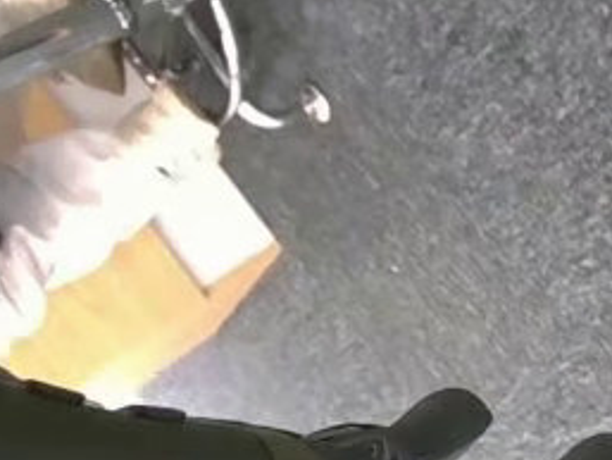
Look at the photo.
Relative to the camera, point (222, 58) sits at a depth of 118 centimeters.
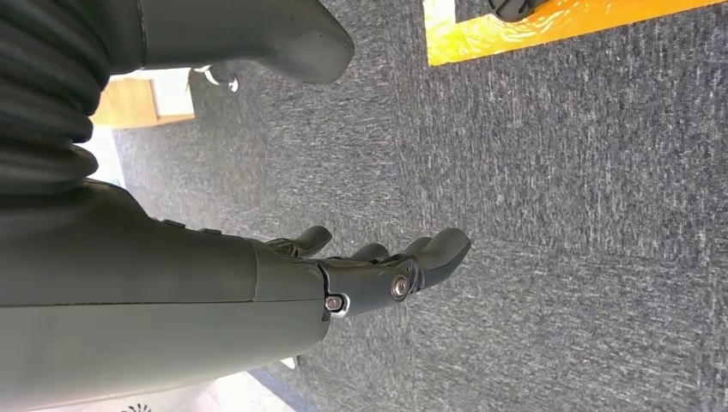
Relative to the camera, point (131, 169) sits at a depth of 217 centimeters.
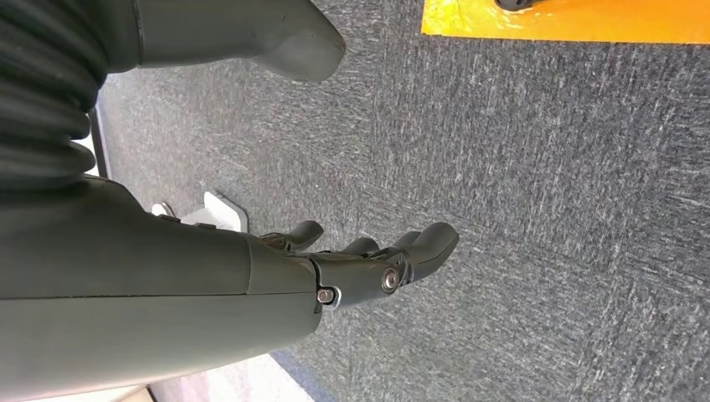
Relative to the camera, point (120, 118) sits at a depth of 199 centimeters.
